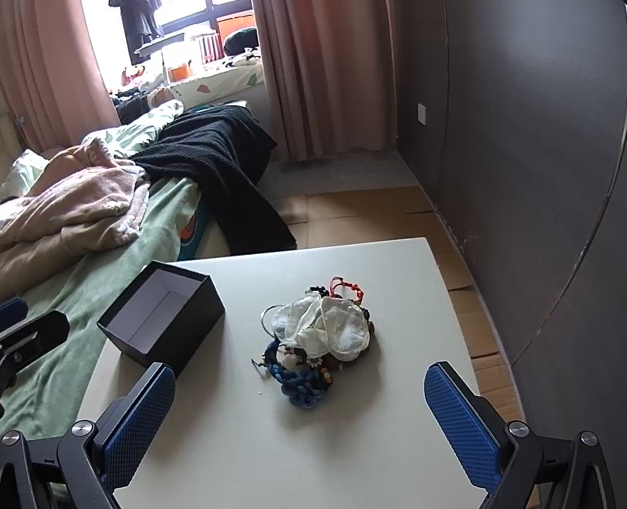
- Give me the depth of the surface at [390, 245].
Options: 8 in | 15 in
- 15 in
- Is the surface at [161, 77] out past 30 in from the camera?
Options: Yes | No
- Yes
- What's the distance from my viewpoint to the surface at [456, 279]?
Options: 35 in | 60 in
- 35 in
